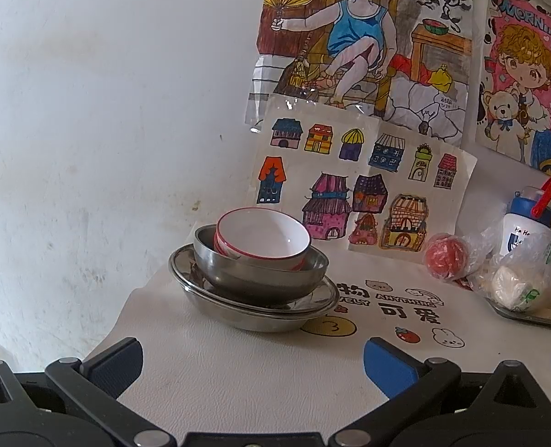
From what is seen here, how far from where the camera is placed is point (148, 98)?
1.737 feet

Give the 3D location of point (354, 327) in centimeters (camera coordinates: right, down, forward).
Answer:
(7.9, 10.1, 32.1)

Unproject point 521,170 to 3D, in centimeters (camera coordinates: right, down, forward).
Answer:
(47.7, -11.6, 53.2)

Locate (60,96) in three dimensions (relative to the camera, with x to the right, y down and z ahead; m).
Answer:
(-0.400, -0.255, 0.526)

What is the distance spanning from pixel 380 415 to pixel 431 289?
0.458 meters

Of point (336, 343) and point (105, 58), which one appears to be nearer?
point (336, 343)

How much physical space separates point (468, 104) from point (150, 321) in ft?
1.937

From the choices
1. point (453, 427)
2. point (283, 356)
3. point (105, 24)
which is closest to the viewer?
point (453, 427)

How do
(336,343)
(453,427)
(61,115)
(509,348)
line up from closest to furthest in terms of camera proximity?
(453,427), (336,343), (509,348), (61,115)

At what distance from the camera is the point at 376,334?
0.313 metres

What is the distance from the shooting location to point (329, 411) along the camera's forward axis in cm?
20.0

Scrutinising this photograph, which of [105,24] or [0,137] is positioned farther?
[0,137]

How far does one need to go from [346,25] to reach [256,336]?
49.3 cm

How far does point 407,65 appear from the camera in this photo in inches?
19.91

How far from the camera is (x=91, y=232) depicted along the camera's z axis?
23.05 inches

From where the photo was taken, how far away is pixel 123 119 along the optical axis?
53.8 centimetres

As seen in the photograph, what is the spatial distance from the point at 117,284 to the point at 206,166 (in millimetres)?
289

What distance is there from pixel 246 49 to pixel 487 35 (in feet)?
1.467

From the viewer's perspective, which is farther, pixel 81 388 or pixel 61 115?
pixel 61 115

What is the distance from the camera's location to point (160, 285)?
0.330 m

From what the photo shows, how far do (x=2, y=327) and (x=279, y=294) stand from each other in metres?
0.827

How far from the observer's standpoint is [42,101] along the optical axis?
528 mm

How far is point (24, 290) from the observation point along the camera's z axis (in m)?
0.620
